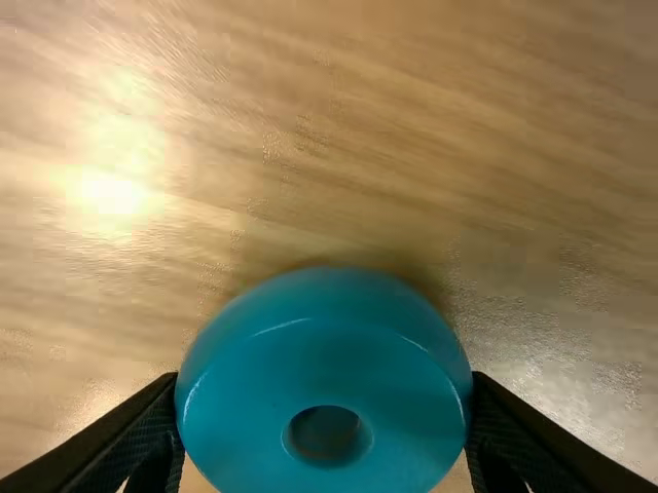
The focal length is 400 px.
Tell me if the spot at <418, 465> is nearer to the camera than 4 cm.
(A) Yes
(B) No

B

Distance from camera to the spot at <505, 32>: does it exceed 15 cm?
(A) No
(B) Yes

A

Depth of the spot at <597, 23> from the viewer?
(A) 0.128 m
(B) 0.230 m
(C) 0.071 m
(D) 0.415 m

C

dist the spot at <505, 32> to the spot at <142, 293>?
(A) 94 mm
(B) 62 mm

A

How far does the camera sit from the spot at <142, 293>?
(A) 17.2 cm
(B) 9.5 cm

B

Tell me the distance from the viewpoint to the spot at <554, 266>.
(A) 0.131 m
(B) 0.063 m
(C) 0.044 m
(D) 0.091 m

D

